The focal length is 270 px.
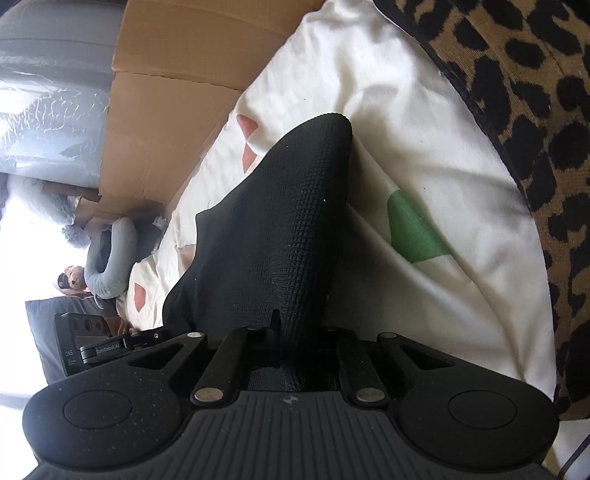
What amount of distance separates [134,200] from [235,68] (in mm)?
548

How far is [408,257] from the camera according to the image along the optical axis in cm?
12.7

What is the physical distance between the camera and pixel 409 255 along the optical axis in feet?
0.42

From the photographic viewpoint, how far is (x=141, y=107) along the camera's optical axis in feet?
1.14

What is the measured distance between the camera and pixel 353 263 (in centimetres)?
15.2

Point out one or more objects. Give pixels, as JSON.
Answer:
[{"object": "mount", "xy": [107, 349]}, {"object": "fabric", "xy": [280, 225]}]

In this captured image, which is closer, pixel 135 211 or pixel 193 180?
pixel 193 180

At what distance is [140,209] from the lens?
73.9 centimetres

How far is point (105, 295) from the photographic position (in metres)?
0.70

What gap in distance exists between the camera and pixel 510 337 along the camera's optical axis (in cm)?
8.3

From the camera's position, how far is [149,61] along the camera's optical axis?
24.9cm

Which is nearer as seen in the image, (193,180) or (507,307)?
(507,307)

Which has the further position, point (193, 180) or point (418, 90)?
point (193, 180)

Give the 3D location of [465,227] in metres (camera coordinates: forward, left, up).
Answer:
(0.105, -0.075, 0.011)

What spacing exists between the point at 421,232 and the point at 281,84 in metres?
0.22

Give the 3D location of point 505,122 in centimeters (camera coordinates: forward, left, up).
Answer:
(6.2, -6.7, 4.1)

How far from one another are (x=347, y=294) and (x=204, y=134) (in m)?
0.42

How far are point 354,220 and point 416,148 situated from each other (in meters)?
0.05
